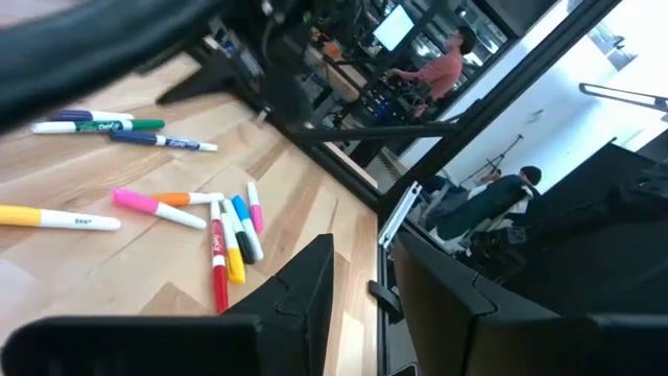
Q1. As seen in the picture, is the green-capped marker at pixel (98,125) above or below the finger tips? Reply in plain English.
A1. The green-capped marker at pixel (98,125) appears above the finger tips in the picture.

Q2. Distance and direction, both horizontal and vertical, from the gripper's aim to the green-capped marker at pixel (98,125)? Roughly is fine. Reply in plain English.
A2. 248 mm to the left and 3 mm up in the gripper's frame.

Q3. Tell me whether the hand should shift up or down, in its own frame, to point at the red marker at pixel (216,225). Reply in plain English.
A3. To aim directly at the red marker at pixel (216,225), the end effector must shift, in its own frame, down.

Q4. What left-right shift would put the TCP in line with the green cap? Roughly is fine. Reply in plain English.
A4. Approximately 234 mm to the left.

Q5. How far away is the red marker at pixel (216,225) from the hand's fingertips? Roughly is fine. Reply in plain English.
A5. It measures 277 mm.

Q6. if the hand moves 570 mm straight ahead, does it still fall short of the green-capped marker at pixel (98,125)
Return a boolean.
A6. False

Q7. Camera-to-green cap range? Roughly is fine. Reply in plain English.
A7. The green cap sits about 381 mm away.

